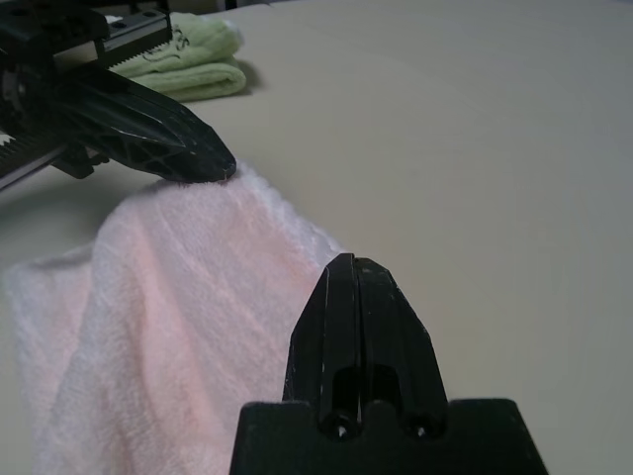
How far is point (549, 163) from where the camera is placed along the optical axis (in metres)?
0.31

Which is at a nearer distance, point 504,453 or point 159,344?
point 504,453

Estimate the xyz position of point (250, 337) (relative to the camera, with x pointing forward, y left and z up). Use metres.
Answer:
(0.130, 0.020, -0.033)

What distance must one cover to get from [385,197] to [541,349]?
5.12 inches

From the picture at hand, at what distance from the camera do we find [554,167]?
1.009ft

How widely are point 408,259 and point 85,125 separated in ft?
0.58

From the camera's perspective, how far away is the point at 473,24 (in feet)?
2.09

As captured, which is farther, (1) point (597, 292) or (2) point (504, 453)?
(1) point (597, 292)

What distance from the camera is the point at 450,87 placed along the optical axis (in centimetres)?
42.3

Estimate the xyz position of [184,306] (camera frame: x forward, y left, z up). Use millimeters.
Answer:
(146, 47, -25)

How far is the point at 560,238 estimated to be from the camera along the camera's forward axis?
0.24 m

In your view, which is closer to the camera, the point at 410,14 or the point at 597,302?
the point at 597,302

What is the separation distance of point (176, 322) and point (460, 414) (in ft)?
0.36

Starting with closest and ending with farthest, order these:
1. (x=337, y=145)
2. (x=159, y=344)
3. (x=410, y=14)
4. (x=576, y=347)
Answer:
(x=159, y=344) < (x=576, y=347) < (x=337, y=145) < (x=410, y=14)

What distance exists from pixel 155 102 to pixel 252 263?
9.9 cm

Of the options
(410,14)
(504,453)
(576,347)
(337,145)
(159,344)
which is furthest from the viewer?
(410,14)

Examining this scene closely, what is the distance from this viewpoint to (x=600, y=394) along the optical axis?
16.8 centimetres

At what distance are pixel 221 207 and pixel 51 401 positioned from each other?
3.92 inches

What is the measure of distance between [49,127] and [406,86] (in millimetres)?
348

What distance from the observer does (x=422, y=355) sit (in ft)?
0.26

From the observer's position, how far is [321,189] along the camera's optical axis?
27.0 centimetres

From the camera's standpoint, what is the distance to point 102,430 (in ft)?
0.40

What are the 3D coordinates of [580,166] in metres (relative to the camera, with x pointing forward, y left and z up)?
(0.311, -0.217, 0.058)
